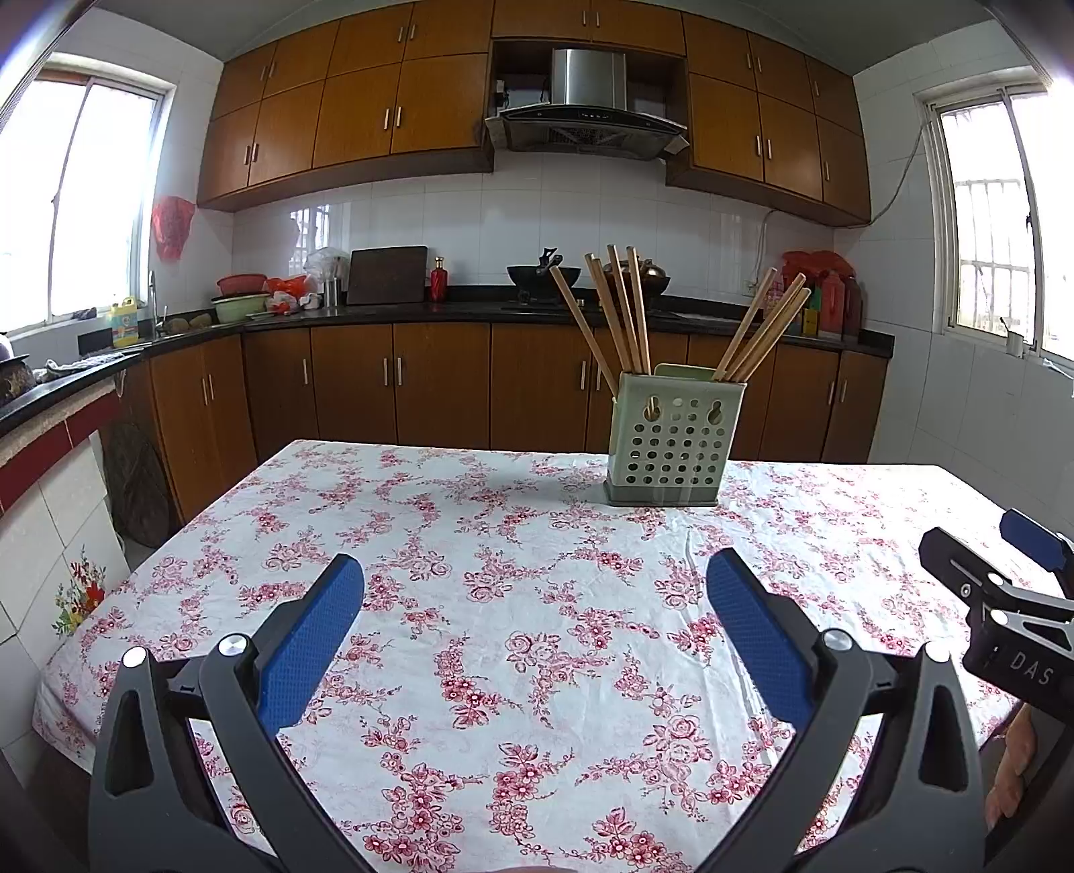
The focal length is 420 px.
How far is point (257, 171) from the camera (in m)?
1.361
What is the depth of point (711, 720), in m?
0.178
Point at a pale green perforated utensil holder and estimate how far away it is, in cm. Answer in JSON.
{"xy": [672, 420], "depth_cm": 38.9}
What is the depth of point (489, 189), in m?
1.775
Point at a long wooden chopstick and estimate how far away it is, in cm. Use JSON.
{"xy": [621, 286], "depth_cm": 31.0}
